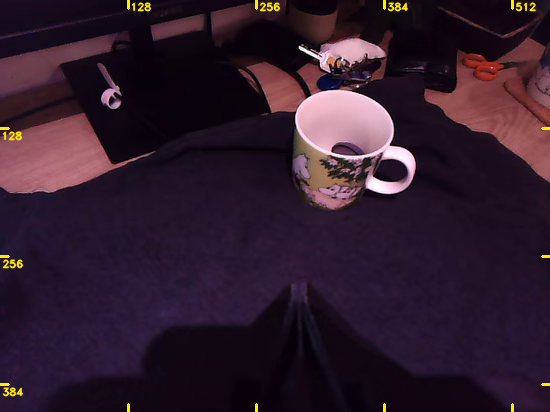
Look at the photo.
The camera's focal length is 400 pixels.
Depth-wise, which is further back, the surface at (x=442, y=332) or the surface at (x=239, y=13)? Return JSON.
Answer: {"answer": "surface at (x=239, y=13)"}
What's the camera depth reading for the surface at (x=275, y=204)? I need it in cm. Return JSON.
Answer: {"answer_cm": 37.0}
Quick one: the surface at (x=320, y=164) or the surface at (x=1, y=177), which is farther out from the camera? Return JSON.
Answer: {"answer": "surface at (x=1, y=177)"}
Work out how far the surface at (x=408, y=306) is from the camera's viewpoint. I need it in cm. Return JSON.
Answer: {"answer_cm": 31.9}
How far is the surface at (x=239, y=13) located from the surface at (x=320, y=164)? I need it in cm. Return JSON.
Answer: {"answer_cm": 33.5}
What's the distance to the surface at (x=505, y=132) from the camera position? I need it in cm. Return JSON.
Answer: {"answer_cm": 46.8}
